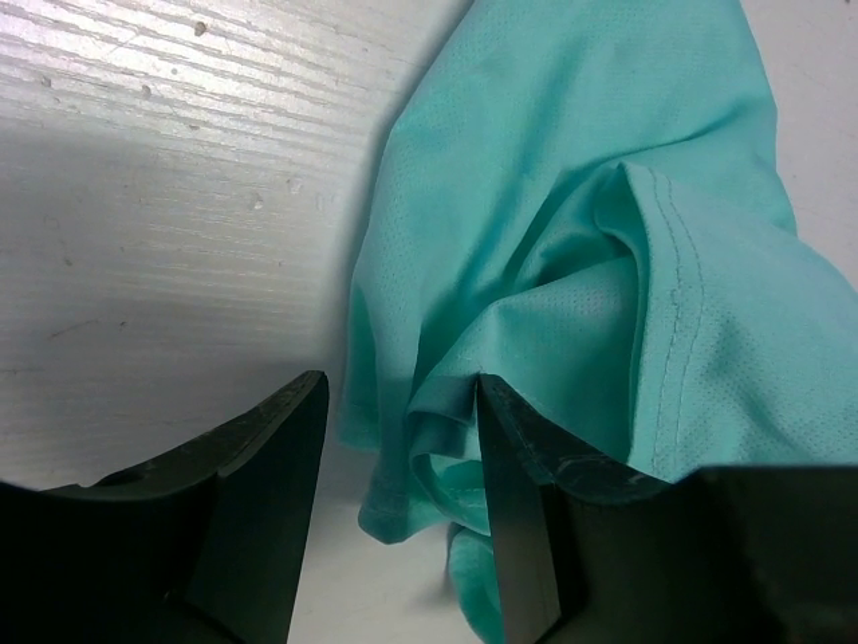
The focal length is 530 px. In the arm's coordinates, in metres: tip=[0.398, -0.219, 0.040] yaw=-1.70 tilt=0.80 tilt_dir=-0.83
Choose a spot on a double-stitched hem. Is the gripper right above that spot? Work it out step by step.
Double-stitched hem: at (684, 269)
Going straight down, the gripper lands at: (393, 381)
Error right in the picture ≈ 0.076 m
Error up in the picture ≈ 0.031 m
Picture right, in the arm's axes = (cos(yaw), sin(yaw)) = (cos(-1.70), sin(-1.70)) = (-0.129, -0.992)
Picture up, in the arm's axes = (-sin(yaw), cos(yaw)) = (0.992, -0.129)
Move = error right * picture right + error up * picture up = 0.076 * (-0.129, -0.992) + 0.031 * (0.992, -0.129) = (0.021, -0.079) m
Goal = tip + move = (0.398, -0.219) + (0.021, -0.079) = (0.419, -0.298) m
Length of the move = sqrt(0.021^2 + (-0.079)^2) = 0.082 m
Lined up (within 0.02 m)? 0.082 >= 0.02, so no
